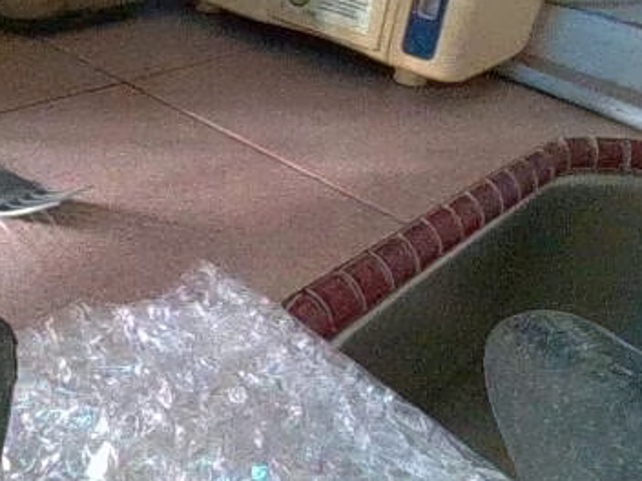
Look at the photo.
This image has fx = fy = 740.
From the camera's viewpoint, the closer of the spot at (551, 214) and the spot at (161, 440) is the spot at (161, 440).
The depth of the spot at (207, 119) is 0.366 m.
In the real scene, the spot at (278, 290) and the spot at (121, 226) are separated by 0.067 m, point to point.
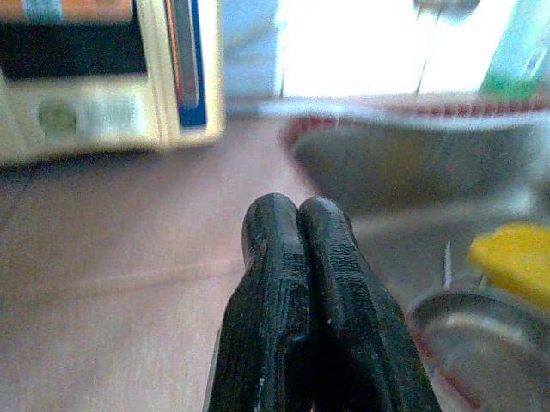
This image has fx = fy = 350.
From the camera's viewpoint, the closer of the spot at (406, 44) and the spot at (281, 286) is the spot at (281, 286).
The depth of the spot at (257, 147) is 0.291 m.
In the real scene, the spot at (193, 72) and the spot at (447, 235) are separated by 0.354 m, point to point.
